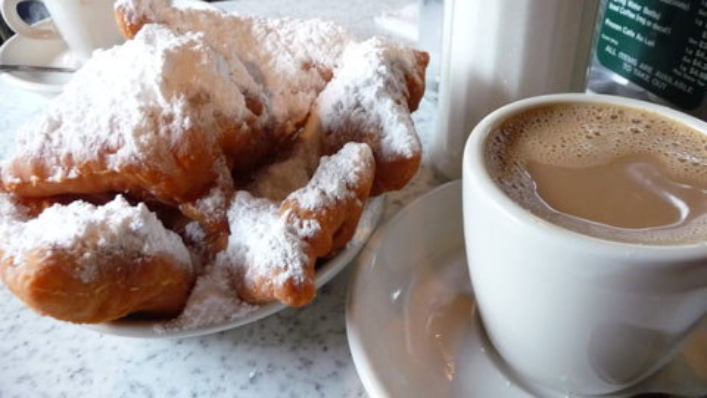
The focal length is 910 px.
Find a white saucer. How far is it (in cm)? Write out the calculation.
Position in the image: (265, 308)
Edge pixels: (83, 326), (383, 208)
Size in the image = sqrt((383 - 83)**2 + (326 - 208)**2) = 322 px
True size ~ 12.5 cm
Depth = focal length * true size / size in the image = 910 * 12.5 / 322 = 35.3 cm
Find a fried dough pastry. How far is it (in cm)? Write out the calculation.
Position in the image: (296, 229)
Edge pixels: (236, 286), (371, 155)
Size in the image = sqrt((371 - 236)**2 + (286 - 155)**2) = 188 px
True size ~ 7.0 cm
Depth = focal length * true size / size in the image = 910 * 7.0 / 188 = 33.9 cm
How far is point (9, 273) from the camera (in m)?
0.314
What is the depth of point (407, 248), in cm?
37.9
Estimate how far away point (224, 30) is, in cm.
42.6
